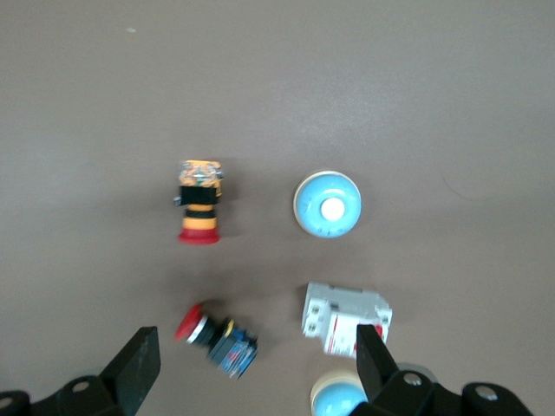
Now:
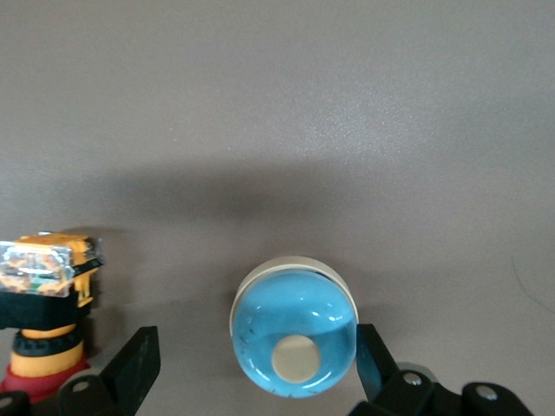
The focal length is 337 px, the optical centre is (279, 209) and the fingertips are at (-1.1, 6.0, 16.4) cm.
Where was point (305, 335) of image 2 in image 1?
[336, 197]
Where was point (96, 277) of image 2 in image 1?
[219, 185]
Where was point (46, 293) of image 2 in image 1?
[204, 186]
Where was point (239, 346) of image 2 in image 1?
[303, 209]
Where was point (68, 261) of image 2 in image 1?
[215, 169]
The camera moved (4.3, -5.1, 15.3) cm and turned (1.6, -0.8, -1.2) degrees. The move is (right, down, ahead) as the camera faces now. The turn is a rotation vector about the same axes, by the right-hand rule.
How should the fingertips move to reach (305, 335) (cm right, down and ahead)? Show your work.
Match in image 1: (336, 197)
Lens distortion: small
With the camera's turn undone = (336, 197) rotated by (-1.6, 0.8, 1.2) degrees = (341, 208)
Shift in y = 208 - 335 = -127 px
Pixels from centre = 208 - 209 = -1 px
Depth = (focal length * move down - pixels from centre * move ahead) / shift = (337 * (-5.1) - (-1) * 15.3) / (-127) = (-1718.7 - (-15.3)) / (-127) = -1703.4 / (-127) = 13.4 cm
Right of the camera = (x - centre x) * depth / focal length = (305 - 279) * 13.4 / 337 = 1.0 cm
Down from the camera = (y - centre y) * depth / focal length = (335 - 209) * 13.4 / 337 = 5.0 cm
From the fingertips = (right, down, depth) - fingertips = (1.0, 5.0, 13.4) - (-1.1, 6.0, 16.4) = (2.1, -1.0, -3.0) cm
Would closing now pinch that exact spot? maybe
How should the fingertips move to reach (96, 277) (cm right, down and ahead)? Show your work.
Match in image 1: (219, 185)
Lens distortion: small
With the camera's turn undone = (219, 185) rotated by (-1.6, 0.8, 1.2) degrees = (224, 193)
Shift in x = 224 - 96 = 128 px
Pixels from centre = 224 - 279 = -55 px
Depth = (focal length * move right - pixels from centre * move ahead) / shift = (337 * 4.3 - (-55) * 15.3) / 128 = (1449.1 - (-841.5)) / 128 = 2290.6 / 128 = 17.9 cm
Right of the camera = (x - centre x) * depth / focal length = (96 - 279) * 17.9 / 337 = -9.7 cm
Down from the camera = (y - centre y) * depth / focal length = (277 - 209) * 17.9 / 337 = 3.6 cm
From the fingertips = (right, down, depth) - fingertips = (-9.7, 3.6, 17.9) - (-1.1, 6.0, 16.4) = (-8.6, -2.4, 1.5) cm
Would closing now pinch that exact spot? no
